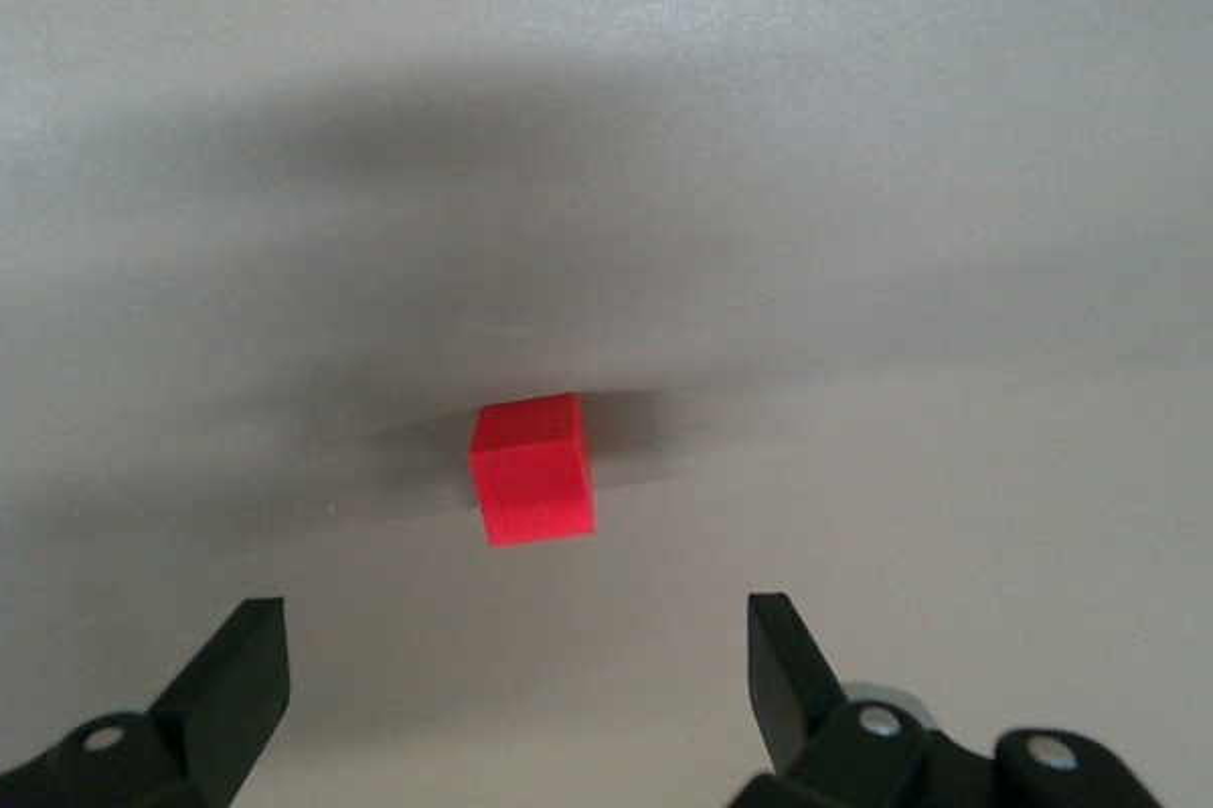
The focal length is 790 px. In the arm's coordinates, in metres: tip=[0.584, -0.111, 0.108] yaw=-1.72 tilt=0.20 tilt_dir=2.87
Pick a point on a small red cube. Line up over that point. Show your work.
Small red cube: at (531, 468)
Going straight down, the gripper lands at: (540, 418)
Offset right in the image ~ -0.002 m
Offset up in the image ~ -0.011 m
Image right, in the arm's axes = (cos(yaw), sin(yaw)) = (cos(-1.72), sin(-1.72)) = (-0.149, -0.989)
Image up, in the arm's axes = (-sin(yaw), cos(yaw)) = (0.989, -0.149)
Move = offset right * image right + offset up * image up = -0.002 * (-0.149, -0.989) + (-0.011) * (0.989, -0.149) = (-0.011, 0.004) m
Goal = tip + move = (0.584, -0.111) + (-0.011, 0.004) = (0.573, -0.107) m
Distance to move = sqrt((-0.011)**2 + 0.004**2) = 0.012 m
Lined up to begin with (within 0.02 m)? 0.012 < 0.02, so yes
